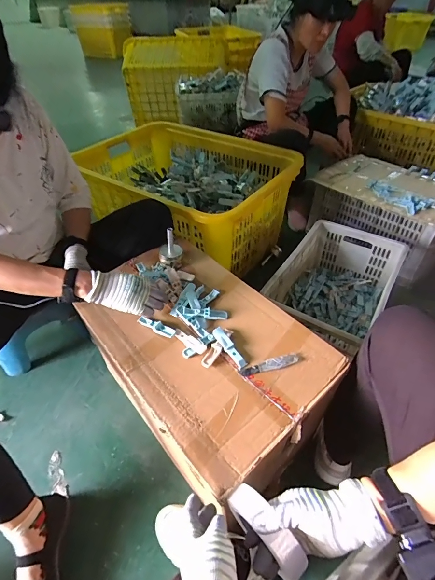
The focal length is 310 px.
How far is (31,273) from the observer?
2.064ft

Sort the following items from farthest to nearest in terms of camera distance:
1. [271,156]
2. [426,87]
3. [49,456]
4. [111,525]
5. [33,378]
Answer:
1. [426,87]
2. [271,156]
3. [33,378]
4. [49,456]
5. [111,525]

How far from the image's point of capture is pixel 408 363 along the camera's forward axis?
526mm

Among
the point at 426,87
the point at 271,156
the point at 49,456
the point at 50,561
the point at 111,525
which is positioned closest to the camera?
the point at 50,561

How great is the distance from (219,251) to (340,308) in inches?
17.83

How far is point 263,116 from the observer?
5.044 feet

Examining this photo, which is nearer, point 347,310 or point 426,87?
point 347,310

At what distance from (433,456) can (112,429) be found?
30.44 inches

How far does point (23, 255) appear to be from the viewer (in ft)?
2.696

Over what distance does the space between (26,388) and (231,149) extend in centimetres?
122.1

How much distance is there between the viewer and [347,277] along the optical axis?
3.851 ft

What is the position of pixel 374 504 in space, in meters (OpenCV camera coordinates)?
(0.187, 0.256, 0.370)

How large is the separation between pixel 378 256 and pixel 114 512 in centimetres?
108.0

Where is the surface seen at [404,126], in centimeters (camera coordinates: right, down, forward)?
(85.5, -74.8, 142.8)

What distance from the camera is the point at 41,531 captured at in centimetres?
65.1

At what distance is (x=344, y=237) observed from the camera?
110.3 cm

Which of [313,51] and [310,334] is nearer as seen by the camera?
[310,334]

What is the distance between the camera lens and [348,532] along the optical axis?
37.4cm

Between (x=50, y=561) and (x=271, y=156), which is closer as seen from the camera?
(x=50, y=561)

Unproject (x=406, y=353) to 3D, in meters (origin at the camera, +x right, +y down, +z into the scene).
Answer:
(0.321, 0.108, 0.529)

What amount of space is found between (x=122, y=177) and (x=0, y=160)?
83.5 centimetres

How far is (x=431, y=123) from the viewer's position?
1358 mm

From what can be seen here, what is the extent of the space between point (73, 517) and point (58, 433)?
9.38 inches
